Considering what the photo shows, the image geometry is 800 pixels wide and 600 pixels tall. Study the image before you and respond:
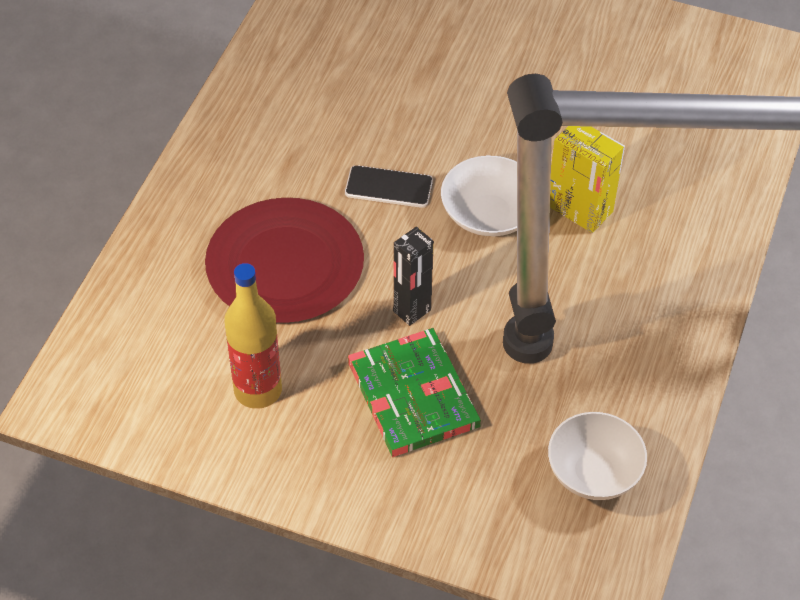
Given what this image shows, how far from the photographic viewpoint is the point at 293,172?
2826 mm

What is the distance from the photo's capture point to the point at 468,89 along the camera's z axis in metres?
2.947

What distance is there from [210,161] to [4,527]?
88.3 centimetres

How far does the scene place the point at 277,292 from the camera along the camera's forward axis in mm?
2666

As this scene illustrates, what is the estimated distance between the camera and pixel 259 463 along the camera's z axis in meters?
2.477

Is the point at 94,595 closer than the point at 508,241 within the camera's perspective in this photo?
No

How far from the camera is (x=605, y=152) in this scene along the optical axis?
8.640ft

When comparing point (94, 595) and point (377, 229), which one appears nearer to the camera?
point (377, 229)

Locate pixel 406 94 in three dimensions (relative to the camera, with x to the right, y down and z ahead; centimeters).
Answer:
(1.2, -37.1, 293.9)

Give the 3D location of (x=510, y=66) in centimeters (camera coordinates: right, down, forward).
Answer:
(20.3, -42.8, 298.3)

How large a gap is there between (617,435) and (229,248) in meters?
0.719

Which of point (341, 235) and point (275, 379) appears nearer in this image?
point (275, 379)

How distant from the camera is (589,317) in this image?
264.5 centimetres

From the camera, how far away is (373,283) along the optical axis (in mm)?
2683

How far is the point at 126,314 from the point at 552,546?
0.789m

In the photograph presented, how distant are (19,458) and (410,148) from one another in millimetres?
1060

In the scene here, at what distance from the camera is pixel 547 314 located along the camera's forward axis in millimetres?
2496
